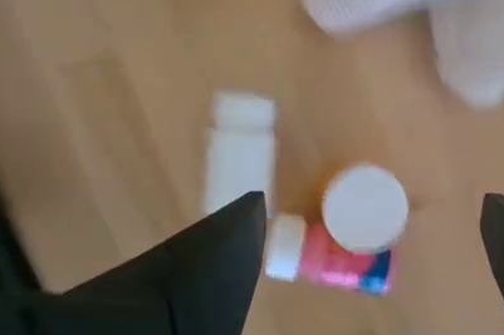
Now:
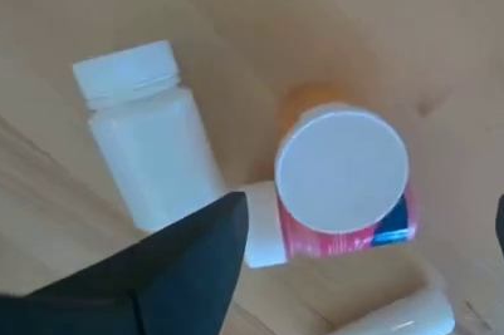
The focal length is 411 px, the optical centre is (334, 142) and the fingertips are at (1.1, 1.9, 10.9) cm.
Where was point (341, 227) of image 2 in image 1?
[354, 242]
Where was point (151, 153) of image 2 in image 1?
[241, 163]
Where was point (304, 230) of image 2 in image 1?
[319, 250]
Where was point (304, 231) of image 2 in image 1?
[318, 252]
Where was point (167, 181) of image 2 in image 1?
[243, 186]
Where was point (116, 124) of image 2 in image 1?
[226, 138]
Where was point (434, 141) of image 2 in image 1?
[416, 229]
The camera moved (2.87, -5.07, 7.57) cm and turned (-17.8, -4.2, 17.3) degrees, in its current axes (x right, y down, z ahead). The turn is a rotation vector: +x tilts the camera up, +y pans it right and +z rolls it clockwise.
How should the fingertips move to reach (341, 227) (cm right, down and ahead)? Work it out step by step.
Same point in image 1: (354, 242)
Lens distortion: small
Without the rotation = (354, 242) rotated by (17.8, 4.2, -17.3) degrees = (393, 100)
Shift in y = 100 − 227 = -127 px
Pixels from centre = 100 − 142 = -42 px
Depth = (focal length × move down − pixels from centre × move ahead) ÷ shift = (411 × (-5.07) − (-42) × 7.57) ÷ (-127) = (-2083.77 − (-317.94)) ÷ (-127) = -1765.83 ÷ (-127) = 13.9 cm
Right of the camera = (x − centre x) × depth ÷ focal length = (341 − 334) × 13.9 ÷ 411 = 0.2 cm
Down from the camera = (y − centre y) × depth ÷ focal length = (227 − 142) × 13.9 ÷ 411 = 2.9 cm
Offset = (right, down, depth) − fingertips = (0.2, 2.9, 13.9) − (1.1, 1.9, 10.9) = (-0.9, 1.0, 3.0) cm
If I closed now, would that point be between the fingertips? no
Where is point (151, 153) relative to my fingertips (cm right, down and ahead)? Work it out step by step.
Same point in image 1: (241, 163)
Lens distortion: small
Without the rotation = (241, 163) rotated by (17.8, 4.2, -17.3) degrees = (261, 58)
Shift in x = 261 − 151 = 110 px
Pixels from centre = 261 − 334 = -73 px
Depth = (focal length × move right − pixels from centre × move ahead) ÷ shift = (411 × 2.87 − (-73) × 7.57) ÷ 110 = (1179.57 − (-552.61)) ÷ 110 = 1732.18 ÷ 110 = 15.7 cm
Right of the camera = (x − centre x) × depth ÷ focal length = (151 − 334) × 15.7 ÷ 411 = -7.0 cm
Down from the camera = (y − centre y) × depth ÷ focal length = (153 − 142) × 15.7 ÷ 411 = 0.4 cm
Offset = (right, down, depth) − fingertips = (-7.0, 0.4, 15.7) − (1.1, 1.9, 10.9) = (-8.1, -1.5, 4.8) cm
If I closed now, would that point be between the fingertips? no
